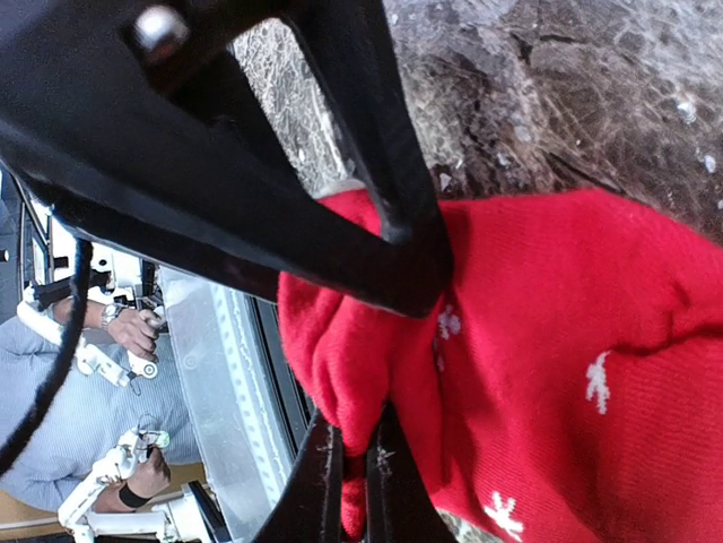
The camera is separated from the spot at pixel <501, 145> by 0.069 meters.
Along the camera's viewing axis, the spot at pixel <538, 256> is 0.060 meters out.
Comparing how far the spot at pixel <314, 369> and the spot at pixel <185, 20> are from the camera, the nearer is the spot at pixel <185, 20>.
Judging by eye, the spot at pixel <533, 33> is 0.057 meters from the camera.
The camera sees the spot at pixel <307, 498> at a depth of 0.047 meters.
The spot at pixel <286, 417> has a depth from the camera of 0.194 meters.
The distance separating the spot at pixel <314, 369> and the spot at pixel <286, 417> is roughly 0.137 meters.
